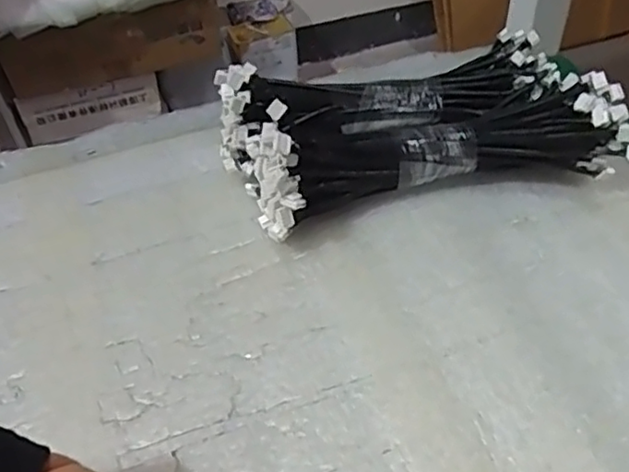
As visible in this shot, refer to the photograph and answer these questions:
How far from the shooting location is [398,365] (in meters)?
0.378

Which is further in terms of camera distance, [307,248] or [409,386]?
[307,248]

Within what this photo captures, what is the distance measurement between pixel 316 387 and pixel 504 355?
0.113 meters

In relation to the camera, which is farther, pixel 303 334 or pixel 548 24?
pixel 548 24

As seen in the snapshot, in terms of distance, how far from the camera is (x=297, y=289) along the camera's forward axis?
0.424 meters

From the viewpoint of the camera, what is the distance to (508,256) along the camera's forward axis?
434 mm

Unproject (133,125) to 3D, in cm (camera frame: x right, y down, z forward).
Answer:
(-15.7, -9.5, 54.9)

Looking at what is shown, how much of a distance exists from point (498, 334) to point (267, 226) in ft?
0.576

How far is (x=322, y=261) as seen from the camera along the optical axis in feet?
1.441

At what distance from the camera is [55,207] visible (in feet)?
1.608

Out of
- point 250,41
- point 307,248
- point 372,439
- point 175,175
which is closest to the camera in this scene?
point 372,439

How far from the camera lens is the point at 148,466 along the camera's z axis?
0.344m

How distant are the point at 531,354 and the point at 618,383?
0.159 feet

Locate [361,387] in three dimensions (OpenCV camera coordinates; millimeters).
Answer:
(28, 88, 371)

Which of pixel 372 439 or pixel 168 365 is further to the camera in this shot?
pixel 168 365

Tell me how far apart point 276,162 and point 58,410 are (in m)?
0.199

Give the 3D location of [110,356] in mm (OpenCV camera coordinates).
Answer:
(-126, 74, 394)

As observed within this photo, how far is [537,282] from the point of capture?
0.418 meters

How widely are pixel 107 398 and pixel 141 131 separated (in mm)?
255

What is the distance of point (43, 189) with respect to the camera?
1.666 ft

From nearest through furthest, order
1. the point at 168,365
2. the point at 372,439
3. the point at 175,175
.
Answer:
1. the point at 372,439
2. the point at 168,365
3. the point at 175,175

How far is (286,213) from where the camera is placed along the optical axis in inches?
16.51

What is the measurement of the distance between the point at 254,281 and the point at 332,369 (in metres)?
0.088
